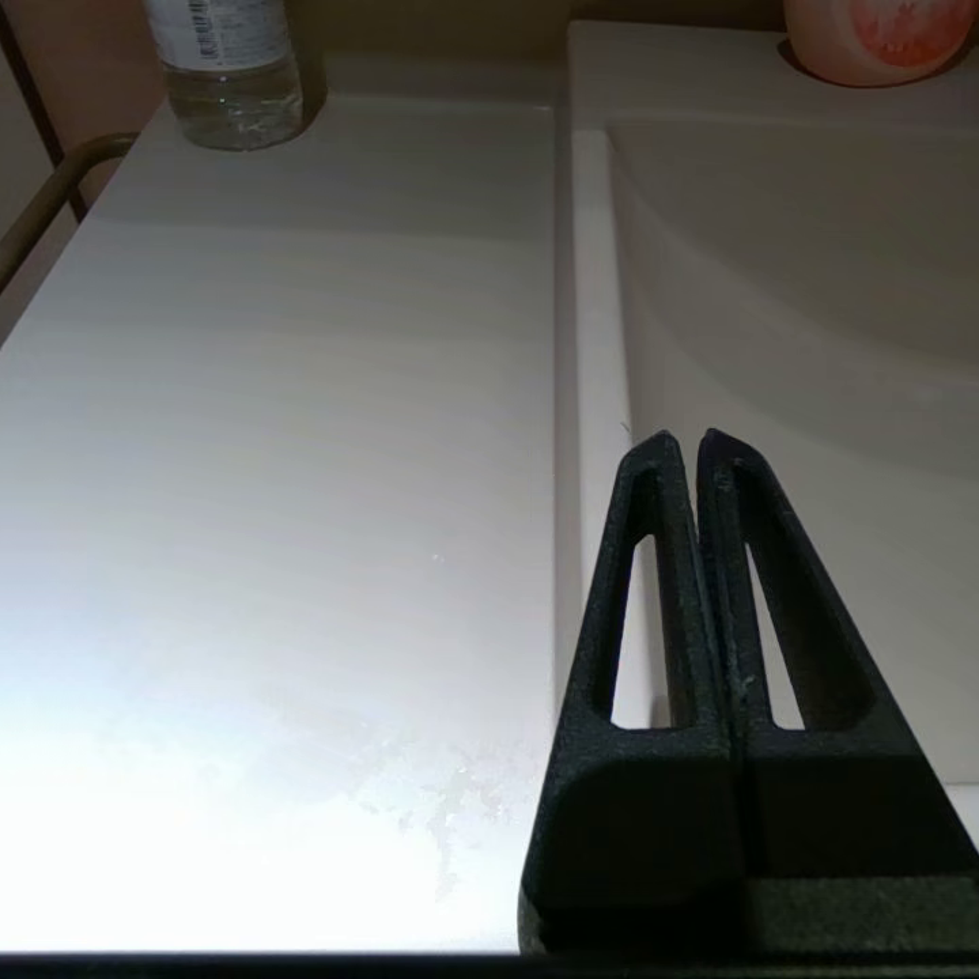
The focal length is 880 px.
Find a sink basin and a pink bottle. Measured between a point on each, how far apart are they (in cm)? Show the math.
Sink basin: pixel (956, 273), depth ≈ 45.4 cm
Pink bottle: pixel (872, 42), depth ≈ 41.8 cm
Offset across the image ≈ 11.5 cm
Depth offset = 45.4 - 41.8 = 3.6 cm
Distance = sqrt(offset across the image^2 + depth offset^2) = sqrt(11.5^2 + 3.6^2) = 12.1 cm
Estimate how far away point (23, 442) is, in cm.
31.7
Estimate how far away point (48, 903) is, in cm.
21.5
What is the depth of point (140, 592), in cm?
28.0
